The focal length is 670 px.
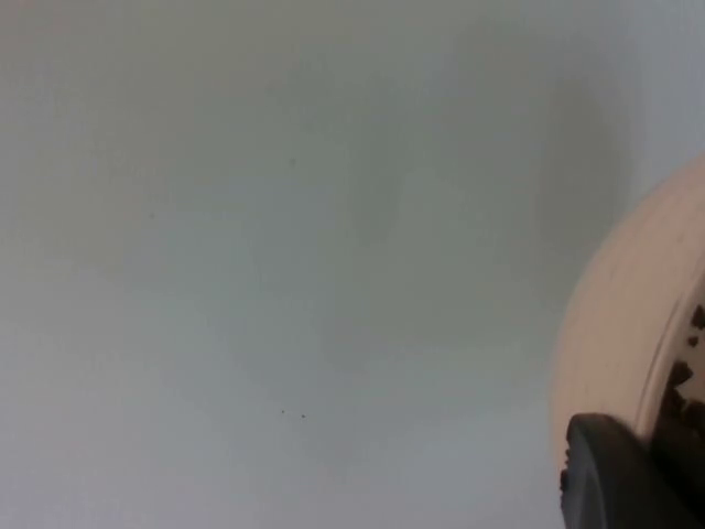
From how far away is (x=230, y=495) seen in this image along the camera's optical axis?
0.241 metres

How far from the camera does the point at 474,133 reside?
0.255 meters

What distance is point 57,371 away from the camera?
21.9 cm

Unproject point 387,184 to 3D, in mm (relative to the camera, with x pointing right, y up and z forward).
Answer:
(11, 34, 246)

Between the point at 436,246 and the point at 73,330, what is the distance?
0.425 ft

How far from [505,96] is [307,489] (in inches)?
6.48

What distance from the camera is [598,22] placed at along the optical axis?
0.266 m

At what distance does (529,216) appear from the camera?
0.265m

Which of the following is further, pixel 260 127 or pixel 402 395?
pixel 402 395

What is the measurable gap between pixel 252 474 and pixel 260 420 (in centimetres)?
2.0

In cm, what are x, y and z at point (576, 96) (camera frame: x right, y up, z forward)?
(8.6, 7.0, 26.6)

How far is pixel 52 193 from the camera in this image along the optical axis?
8.39 inches

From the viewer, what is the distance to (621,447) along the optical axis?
0.339 feet

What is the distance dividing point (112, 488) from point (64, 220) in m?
0.090

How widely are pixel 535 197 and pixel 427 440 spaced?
10.3 cm

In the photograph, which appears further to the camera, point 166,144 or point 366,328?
point 366,328

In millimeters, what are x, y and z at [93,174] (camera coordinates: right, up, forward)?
(-84, 32, 216)

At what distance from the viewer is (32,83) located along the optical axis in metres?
0.208

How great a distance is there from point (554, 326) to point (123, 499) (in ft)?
0.569

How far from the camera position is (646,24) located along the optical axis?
27.2 cm

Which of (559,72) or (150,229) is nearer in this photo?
(150,229)
